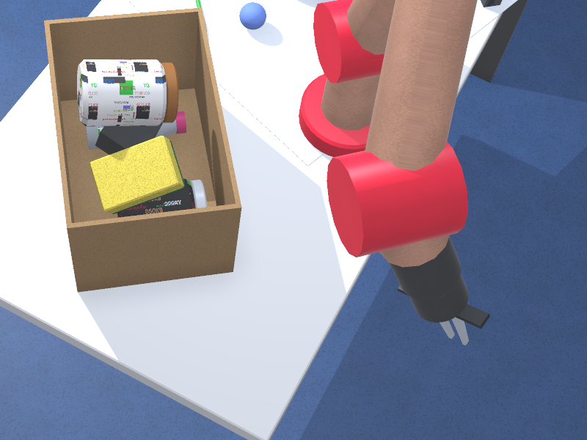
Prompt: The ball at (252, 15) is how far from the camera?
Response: 1.5m.

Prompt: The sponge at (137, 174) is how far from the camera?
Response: 1.3m.

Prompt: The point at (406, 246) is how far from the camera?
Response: 1.1m.

